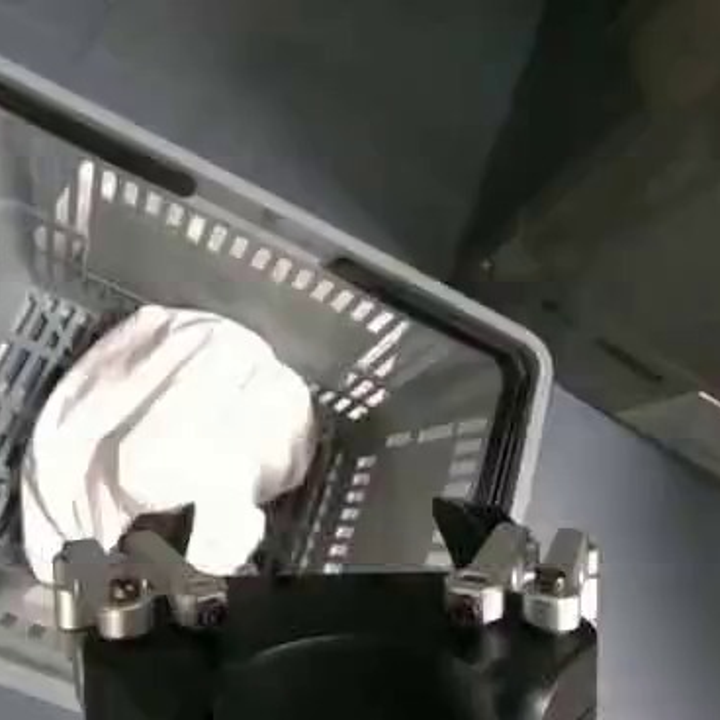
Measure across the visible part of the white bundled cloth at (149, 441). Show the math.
True size ≈ 25.0 cm
Endpoints: (27, 447), (314, 434)
Apparent size = √((314 − 27)² + (447 − 434)²) = 287 px
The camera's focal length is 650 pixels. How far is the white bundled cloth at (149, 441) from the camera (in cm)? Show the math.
Depth = focal length × true size / apparent size = 650 × 25.0 / 287 = 56.6 cm
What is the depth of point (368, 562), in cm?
53.6
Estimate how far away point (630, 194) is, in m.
0.546
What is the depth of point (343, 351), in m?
0.559
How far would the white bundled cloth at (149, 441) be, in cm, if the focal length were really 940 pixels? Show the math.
Depth = focal length × true size / apparent size = 940 × 25.0 / 287 = 81.9 cm
